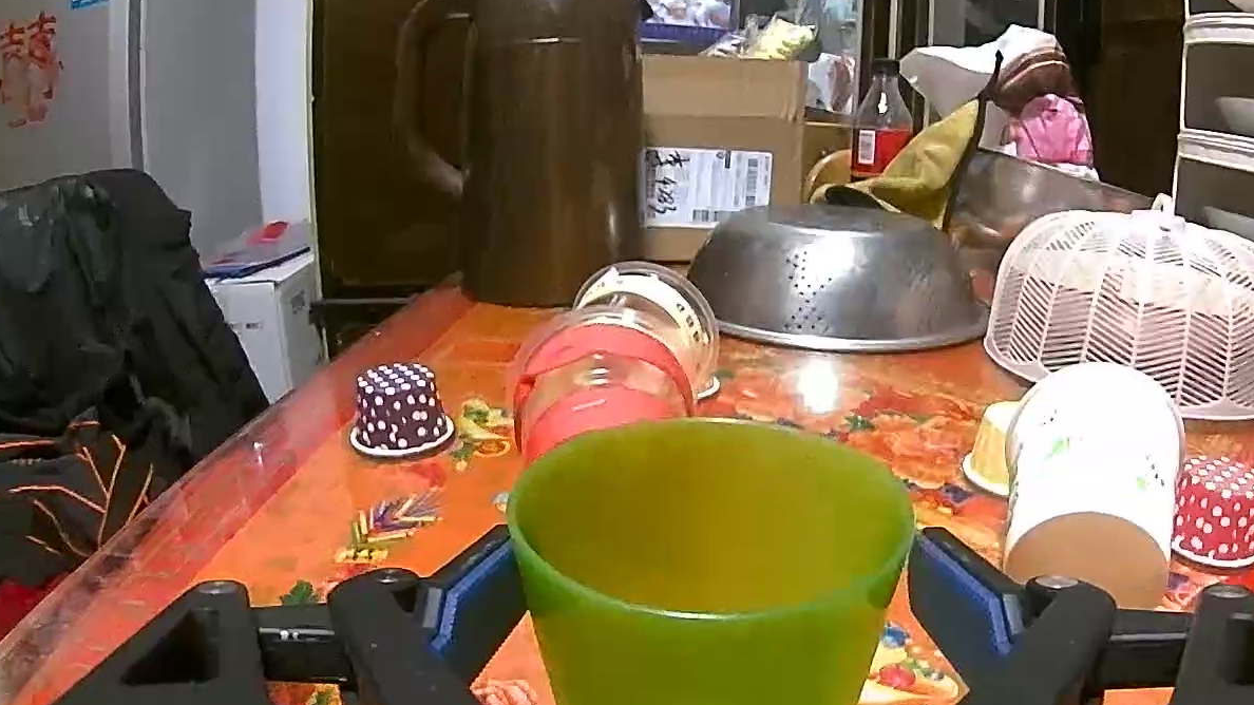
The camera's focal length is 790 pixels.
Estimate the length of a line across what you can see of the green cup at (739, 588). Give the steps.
Physical span ≈ 5.5 cm
Opposite edges: (525, 588), (894, 588)
Apparent span = 894 - 525 = 369 px
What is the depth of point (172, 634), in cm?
7.1
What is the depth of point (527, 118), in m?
0.560
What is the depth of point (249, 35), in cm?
146.0
